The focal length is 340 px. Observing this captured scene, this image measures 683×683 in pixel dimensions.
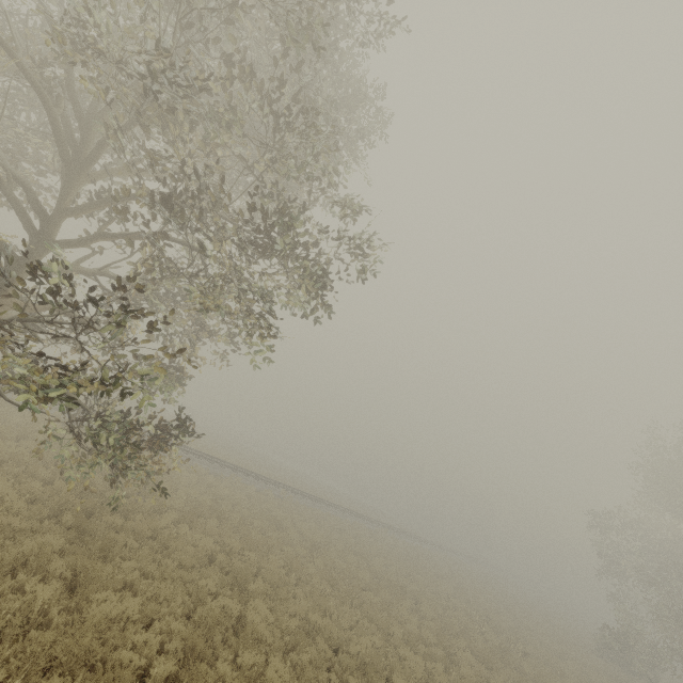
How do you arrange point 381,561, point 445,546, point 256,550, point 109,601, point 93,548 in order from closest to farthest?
1. point 109,601
2. point 93,548
3. point 256,550
4. point 381,561
5. point 445,546

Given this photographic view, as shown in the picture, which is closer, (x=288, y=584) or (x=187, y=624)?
(x=187, y=624)

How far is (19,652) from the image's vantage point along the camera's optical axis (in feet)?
17.2

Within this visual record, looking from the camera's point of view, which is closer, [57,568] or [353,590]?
[57,568]

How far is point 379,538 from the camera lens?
30.8m

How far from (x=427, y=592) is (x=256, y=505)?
11.6 meters

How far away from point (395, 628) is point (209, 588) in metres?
7.41

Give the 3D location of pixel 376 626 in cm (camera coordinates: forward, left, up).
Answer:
(1221, -124, -1021)

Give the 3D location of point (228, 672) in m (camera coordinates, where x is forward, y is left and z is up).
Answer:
(6.86, 2.26, -6.65)

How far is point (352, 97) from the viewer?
11430 millimetres

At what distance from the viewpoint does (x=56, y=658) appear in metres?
5.62

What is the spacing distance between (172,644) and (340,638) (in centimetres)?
592

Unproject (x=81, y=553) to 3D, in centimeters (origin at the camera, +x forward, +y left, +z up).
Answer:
(788, 599, -488)

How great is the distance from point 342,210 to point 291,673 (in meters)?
10.8

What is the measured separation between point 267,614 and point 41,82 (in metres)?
14.6

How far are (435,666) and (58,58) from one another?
760 inches

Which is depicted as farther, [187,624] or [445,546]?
[445,546]

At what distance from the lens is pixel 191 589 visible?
30.3 feet

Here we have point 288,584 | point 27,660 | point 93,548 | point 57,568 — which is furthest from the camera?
point 288,584

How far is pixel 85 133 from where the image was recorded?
8906 mm

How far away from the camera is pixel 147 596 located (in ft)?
26.3

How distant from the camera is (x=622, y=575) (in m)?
28.5

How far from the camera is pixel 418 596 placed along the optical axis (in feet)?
60.9
